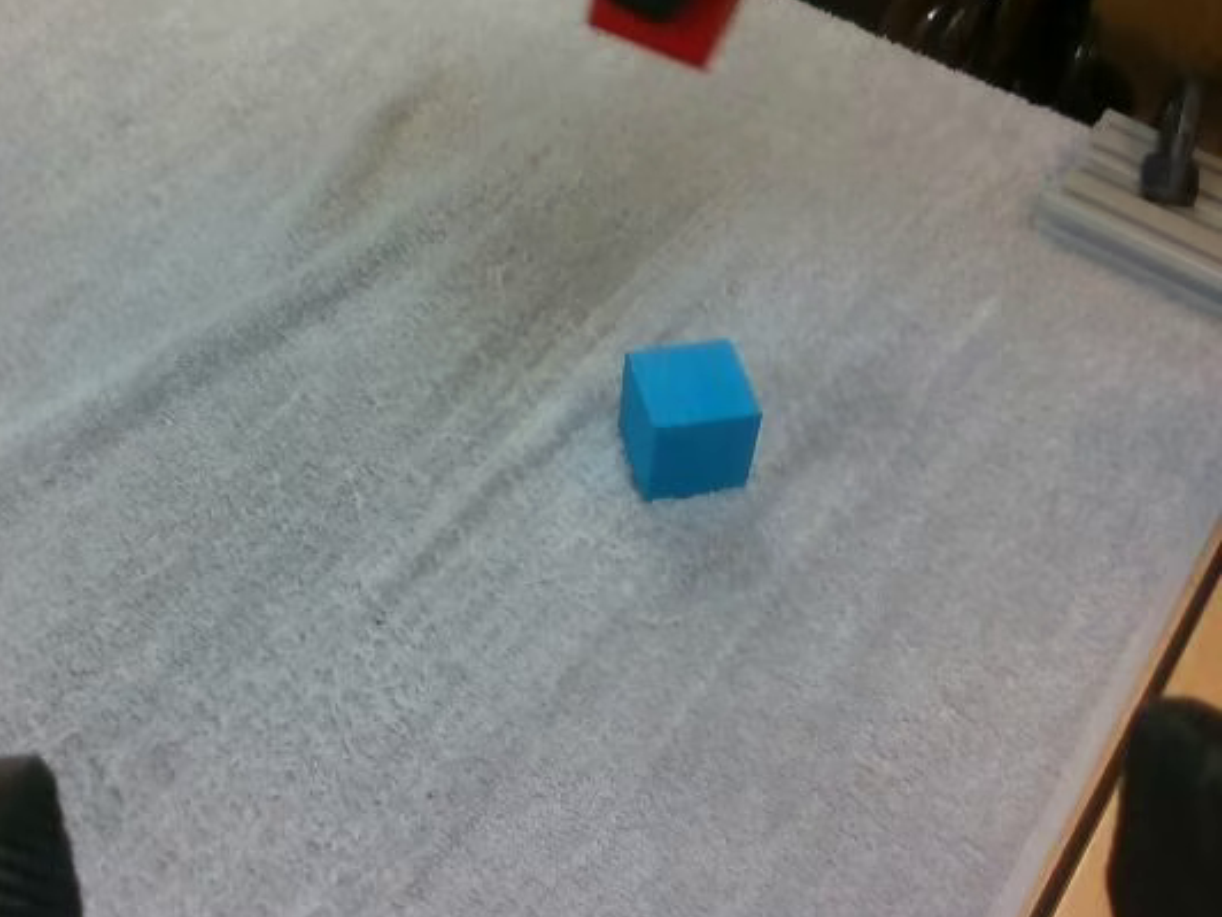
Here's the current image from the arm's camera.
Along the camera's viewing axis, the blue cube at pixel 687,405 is 0.487 m out.
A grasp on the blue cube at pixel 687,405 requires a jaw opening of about 0.052 m.
